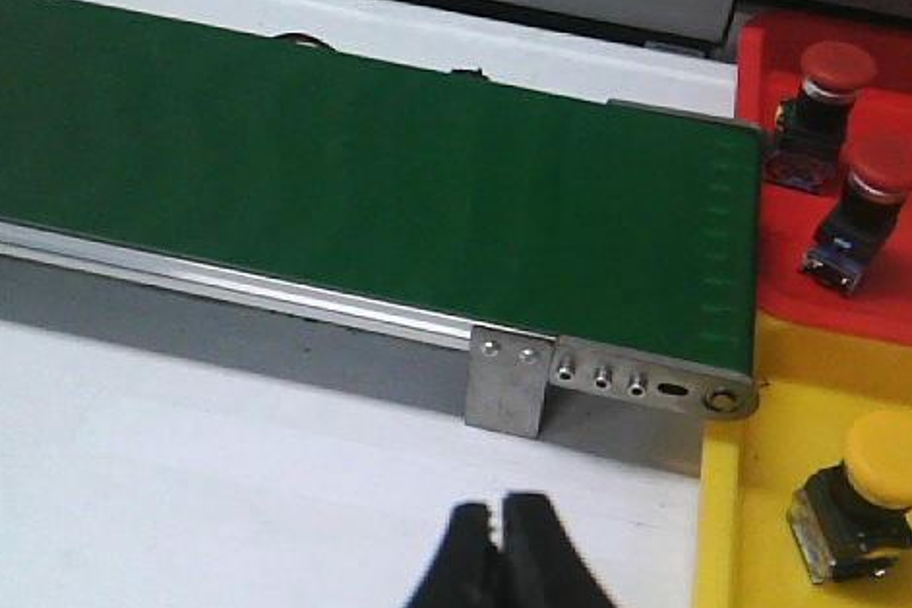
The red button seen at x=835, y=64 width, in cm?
4
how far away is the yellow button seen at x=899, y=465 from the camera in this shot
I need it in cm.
33
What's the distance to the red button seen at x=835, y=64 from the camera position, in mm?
482
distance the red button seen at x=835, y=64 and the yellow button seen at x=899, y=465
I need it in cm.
23
